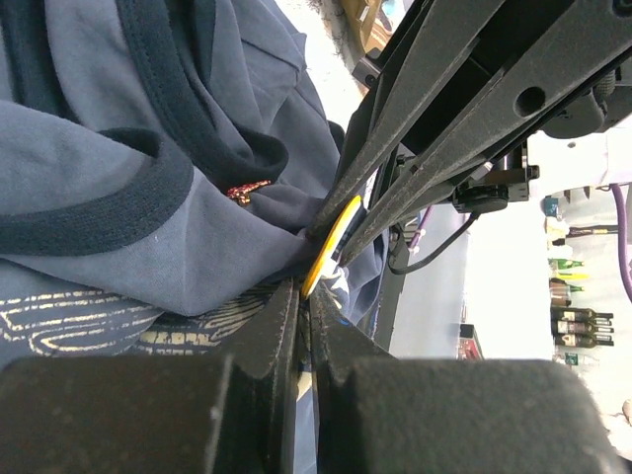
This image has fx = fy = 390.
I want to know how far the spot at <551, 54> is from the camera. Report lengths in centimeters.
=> 12.0 centimeters or so.
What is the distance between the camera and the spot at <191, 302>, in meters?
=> About 0.132 meters from the camera.
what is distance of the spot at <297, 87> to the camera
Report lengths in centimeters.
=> The depth is 25.3 centimeters.
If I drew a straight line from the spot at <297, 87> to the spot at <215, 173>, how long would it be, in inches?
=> Approximately 4.4 inches.
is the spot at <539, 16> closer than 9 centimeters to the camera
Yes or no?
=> No.
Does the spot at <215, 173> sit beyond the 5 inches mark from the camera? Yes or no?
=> Yes.
